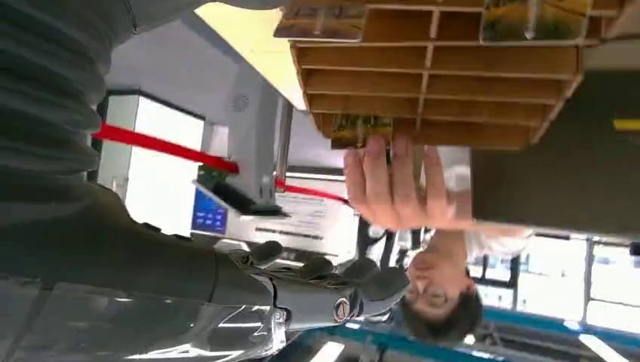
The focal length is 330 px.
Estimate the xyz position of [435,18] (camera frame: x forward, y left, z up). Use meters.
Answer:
(0.217, -0.077, 0.111)

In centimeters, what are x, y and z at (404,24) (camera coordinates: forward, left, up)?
(23.9, -6.2, 11.7)

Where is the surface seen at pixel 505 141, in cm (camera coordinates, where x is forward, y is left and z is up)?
(29.3, -16.7, 3.8)

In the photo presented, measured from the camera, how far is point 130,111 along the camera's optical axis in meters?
3.14

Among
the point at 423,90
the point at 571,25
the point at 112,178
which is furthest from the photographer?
the point at 112,178

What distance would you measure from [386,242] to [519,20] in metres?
1.98

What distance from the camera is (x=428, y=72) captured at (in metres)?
0.25

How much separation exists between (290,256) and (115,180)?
210.18 inches

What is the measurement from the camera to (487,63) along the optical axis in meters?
0.24

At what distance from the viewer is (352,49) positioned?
0.878 ft

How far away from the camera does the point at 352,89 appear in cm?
28.3

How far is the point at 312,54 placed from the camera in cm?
27.2

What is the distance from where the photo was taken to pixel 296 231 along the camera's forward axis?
794.2cm

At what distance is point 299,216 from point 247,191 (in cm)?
643.3

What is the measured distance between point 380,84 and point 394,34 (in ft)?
0.16

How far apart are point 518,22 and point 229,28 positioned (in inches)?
13.45

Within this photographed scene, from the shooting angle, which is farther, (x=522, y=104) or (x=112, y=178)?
(x=112, y=178)

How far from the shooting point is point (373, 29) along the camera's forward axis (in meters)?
0.24

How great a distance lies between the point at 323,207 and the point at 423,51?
7.47m

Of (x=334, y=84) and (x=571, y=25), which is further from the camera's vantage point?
(x=334, y=84)

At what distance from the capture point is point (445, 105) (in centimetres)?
28.8

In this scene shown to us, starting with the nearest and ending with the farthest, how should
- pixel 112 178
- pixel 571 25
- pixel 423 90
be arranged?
pixel 571 25 → pixel 423 90 → pixel 112 178

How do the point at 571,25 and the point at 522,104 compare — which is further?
the point at 522,104
